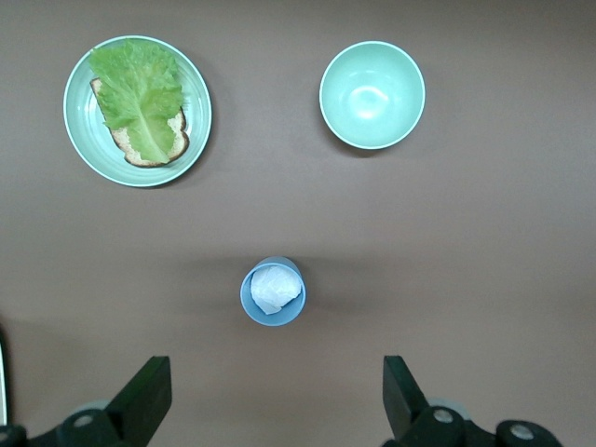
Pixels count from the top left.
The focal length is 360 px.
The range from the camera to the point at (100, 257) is 53.6 cm.
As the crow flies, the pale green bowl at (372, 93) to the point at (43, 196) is 49.9 cm.
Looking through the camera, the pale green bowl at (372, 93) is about 50.0 cm away.
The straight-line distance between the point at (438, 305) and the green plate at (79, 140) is 57.2 cm.
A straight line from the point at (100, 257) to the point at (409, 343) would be 48.7 cm long.
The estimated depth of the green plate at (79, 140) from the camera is 49.6 cm.
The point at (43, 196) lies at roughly 52.5 cm from the camera.
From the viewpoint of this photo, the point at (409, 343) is 55.6 cm away.
